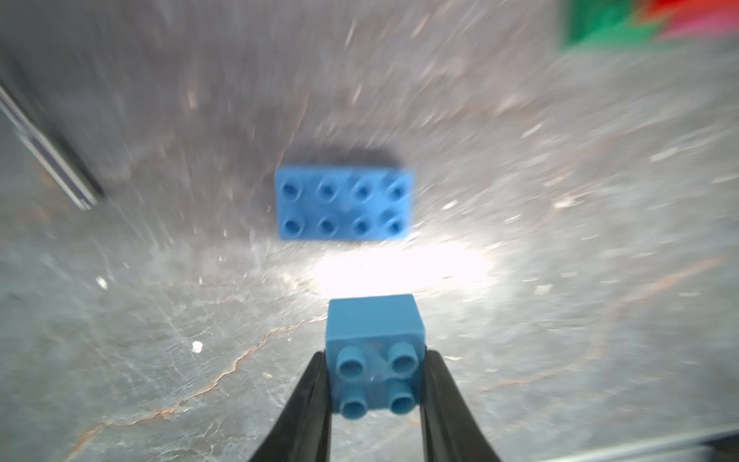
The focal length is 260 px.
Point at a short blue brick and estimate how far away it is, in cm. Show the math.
Pixel: (375, 334)
Edge pixels: (326, 360), (424, 353)
Apparent size = sqrt((424 - 326)**2 + (360 - 353)**2) = 98 px
Actual size ~ 3.1 cm
Depth = focal length * actual size / apparent size = 260 * 3.1 / 98 = 8.2 cm
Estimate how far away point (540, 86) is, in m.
0.137
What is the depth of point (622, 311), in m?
0.186
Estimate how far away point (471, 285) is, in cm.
16.6
